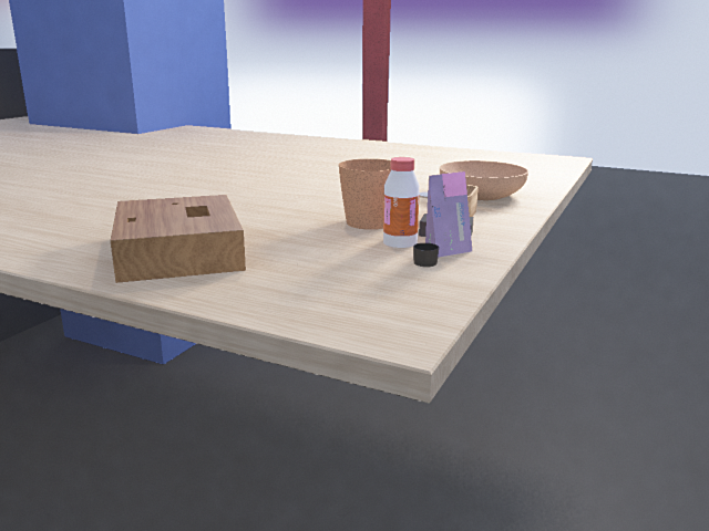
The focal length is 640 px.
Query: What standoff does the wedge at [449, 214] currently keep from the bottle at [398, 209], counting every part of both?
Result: 2cm
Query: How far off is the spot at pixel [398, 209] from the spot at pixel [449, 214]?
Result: 6cm
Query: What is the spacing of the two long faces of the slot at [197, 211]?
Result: 3cm
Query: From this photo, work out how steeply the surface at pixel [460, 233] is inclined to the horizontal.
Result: 74°
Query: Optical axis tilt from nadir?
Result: 70°
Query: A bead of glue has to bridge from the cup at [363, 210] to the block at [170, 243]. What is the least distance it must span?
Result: 16cm
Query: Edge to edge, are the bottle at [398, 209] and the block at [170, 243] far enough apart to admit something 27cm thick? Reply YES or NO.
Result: NO
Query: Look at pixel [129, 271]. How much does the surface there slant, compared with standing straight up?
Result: 0°
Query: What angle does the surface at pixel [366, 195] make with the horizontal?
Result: 82°
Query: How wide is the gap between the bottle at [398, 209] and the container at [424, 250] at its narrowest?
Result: 5cm
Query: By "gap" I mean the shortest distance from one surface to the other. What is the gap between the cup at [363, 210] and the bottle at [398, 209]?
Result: 3cm
